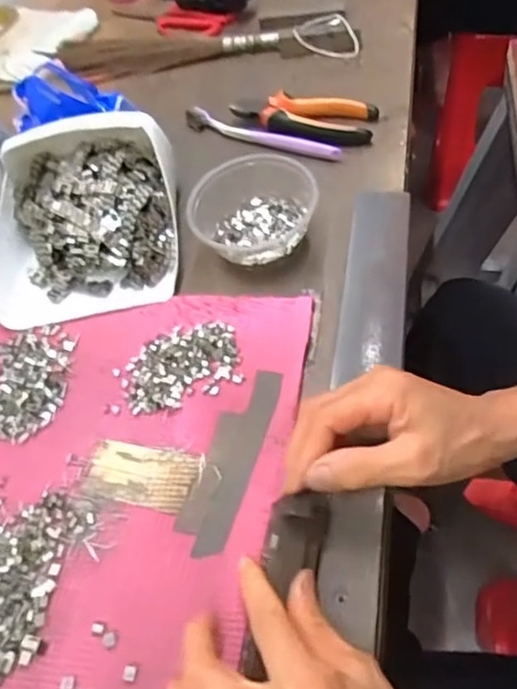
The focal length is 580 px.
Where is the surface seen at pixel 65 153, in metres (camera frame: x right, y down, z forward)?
(-0.179, -0.183, 0.549)

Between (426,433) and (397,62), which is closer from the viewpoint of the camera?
(426,433)

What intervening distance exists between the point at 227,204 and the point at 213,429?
0.681 feet

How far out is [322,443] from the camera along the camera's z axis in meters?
0.34

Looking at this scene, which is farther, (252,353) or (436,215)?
(436,215)

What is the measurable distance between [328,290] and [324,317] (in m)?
0.03

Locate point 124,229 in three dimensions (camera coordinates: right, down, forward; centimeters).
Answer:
(-10.9, -9.9, 48.9)

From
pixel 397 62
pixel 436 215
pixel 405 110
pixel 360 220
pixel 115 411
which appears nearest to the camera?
pixel 115 411

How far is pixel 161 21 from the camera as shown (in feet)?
2.41

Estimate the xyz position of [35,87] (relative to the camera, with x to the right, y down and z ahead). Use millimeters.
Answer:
(-227, -268, 594)

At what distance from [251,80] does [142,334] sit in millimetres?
376

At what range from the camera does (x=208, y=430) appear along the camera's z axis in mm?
420

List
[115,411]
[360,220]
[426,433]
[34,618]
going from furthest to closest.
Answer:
1. [360,220]
2. [115,411]
3. [34,618]
4. [426,433]

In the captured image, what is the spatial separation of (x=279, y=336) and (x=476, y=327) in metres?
0.21

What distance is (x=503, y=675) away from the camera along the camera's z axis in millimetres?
502

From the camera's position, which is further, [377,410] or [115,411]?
[115,411]

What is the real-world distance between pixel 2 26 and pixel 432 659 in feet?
2.80

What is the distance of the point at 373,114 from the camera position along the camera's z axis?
1.822ft

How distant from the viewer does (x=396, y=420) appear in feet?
1.07

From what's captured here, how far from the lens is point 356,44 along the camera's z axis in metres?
0.61

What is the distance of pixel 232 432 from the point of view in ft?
1.36

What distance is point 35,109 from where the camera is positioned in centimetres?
59.8

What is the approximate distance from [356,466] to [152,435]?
0.16 meters
